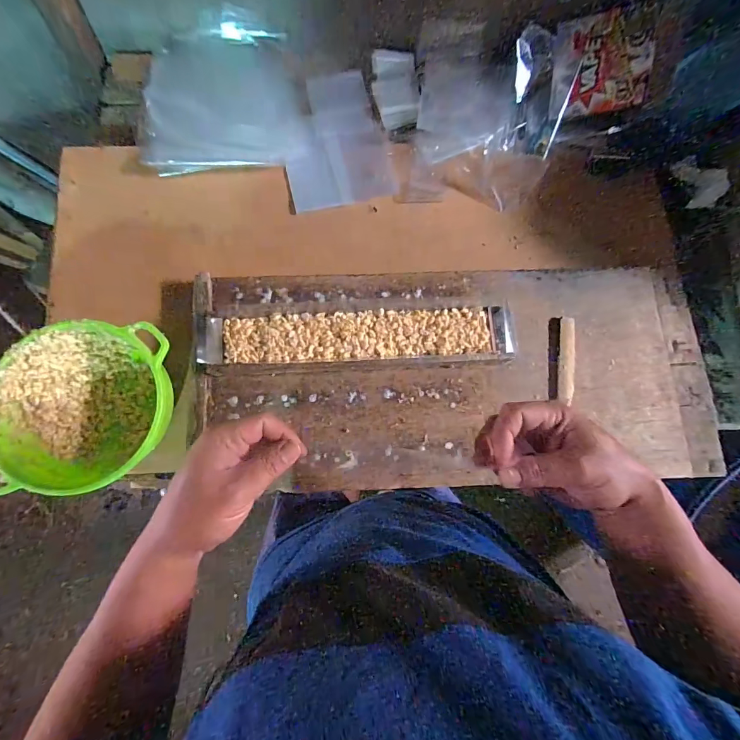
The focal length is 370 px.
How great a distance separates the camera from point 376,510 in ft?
1.395

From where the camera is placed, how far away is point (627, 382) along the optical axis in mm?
563

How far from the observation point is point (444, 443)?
1.744ft

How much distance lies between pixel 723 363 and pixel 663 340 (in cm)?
17.4

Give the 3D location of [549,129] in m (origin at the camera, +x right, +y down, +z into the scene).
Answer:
(0.303, -0.410, 0.614)

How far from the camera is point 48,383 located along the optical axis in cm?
47.6

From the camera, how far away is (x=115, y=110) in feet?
1.989

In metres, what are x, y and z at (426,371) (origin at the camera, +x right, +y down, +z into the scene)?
(0.082, 0.001, 0.545)

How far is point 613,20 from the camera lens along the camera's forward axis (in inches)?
20.84

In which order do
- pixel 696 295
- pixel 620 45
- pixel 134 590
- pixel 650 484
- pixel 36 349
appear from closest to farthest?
pixel 134 590 → pixel 650 484 → pixel 36 349 → pixel 620 45 → pixel 696 295

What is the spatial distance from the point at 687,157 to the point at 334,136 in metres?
0.595

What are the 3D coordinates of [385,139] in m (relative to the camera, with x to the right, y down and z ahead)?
(0.026, -0.405, 0.622)

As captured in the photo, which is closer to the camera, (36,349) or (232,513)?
(232,513)

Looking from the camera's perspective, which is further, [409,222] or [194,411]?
[409,222]

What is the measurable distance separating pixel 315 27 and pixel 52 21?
403 millimetres

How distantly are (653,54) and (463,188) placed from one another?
12.46 inches

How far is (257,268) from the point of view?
55.6cm

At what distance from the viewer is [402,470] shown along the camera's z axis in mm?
520

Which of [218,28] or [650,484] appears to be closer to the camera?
[650,484]

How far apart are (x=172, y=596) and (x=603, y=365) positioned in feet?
1.965

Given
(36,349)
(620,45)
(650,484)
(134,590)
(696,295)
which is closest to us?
(134,590)

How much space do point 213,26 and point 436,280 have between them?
1.902ft

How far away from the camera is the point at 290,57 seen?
617 millimetres
